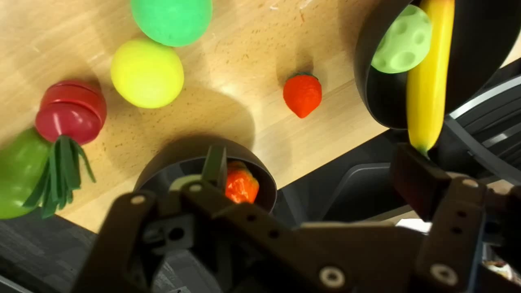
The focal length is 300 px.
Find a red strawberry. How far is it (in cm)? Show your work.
Pixel: (302, 96)
Opposite edges: (288, 78), (317, 107)
Span in pixels = sqrt((317 - 288)**2 + (107 - 78)**2) = 41 px
Physical span ~ 4.4 cm
Distance from the camera = focal length * physical span / span in pixels = 300 * 4.4 / 41 = 32.2 cm
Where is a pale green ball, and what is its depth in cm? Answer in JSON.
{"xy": [405, 42], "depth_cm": 27.2}
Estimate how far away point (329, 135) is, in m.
0.412
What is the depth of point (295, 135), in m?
0.397
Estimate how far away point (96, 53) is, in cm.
26.5
